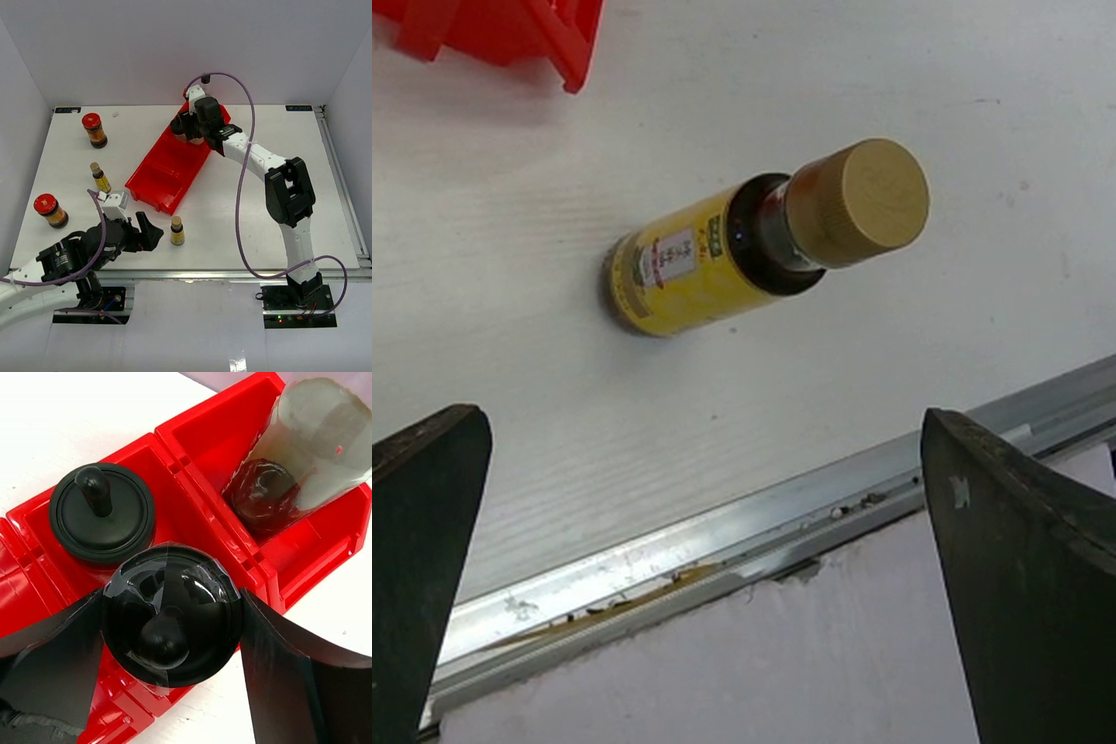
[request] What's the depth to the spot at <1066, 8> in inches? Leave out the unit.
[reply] 18.4
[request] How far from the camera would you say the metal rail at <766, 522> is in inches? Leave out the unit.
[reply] 13.8
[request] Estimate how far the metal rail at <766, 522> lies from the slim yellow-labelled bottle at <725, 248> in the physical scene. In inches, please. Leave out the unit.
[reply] 6.2
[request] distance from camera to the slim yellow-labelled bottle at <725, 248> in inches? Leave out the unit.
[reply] 9.1
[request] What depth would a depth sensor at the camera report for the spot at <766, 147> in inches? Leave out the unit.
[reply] 14.1
